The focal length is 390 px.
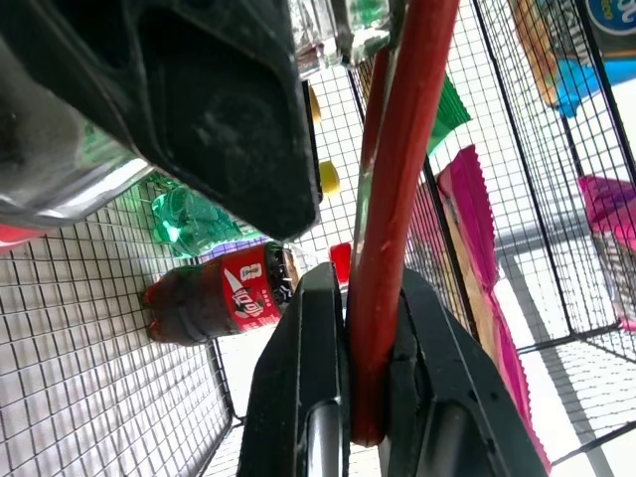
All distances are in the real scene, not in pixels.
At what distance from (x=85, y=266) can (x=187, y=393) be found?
13.3 centimetres

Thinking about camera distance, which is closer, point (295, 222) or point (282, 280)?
point (295, 222)

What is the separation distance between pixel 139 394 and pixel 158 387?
0.02 m

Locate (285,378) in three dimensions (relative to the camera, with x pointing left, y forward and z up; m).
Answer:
(0.004, 0.061, -0.022)

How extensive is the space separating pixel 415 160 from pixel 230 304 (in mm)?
217

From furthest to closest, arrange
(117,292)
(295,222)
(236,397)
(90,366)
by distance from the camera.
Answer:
(236,397) → (117,292) → (90,366) → (295,222)

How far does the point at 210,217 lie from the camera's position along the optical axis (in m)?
0.31

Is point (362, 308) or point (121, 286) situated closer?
point (362, 308)

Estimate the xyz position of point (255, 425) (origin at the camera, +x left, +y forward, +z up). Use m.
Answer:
(0.009, 0.057, -0.027)

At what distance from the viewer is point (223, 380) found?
0.38 m

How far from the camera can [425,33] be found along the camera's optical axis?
0.180 feet

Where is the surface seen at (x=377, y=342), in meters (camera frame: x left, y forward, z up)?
(-0.010, 0.064, -0.017)

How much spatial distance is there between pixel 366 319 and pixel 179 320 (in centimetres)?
22.9

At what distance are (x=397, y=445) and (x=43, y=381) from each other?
0.18 m

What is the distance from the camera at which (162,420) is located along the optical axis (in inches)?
10.12

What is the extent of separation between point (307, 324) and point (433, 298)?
0.03 metres

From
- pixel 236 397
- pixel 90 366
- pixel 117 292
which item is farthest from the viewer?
pixel 236 397

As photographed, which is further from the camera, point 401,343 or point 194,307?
point 194,307

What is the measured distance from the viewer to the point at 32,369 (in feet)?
0.56

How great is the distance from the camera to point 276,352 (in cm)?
6.7

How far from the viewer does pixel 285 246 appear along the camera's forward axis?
273 millimetres

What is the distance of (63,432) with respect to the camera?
0.18m

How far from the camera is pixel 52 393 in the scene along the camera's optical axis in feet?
0.58
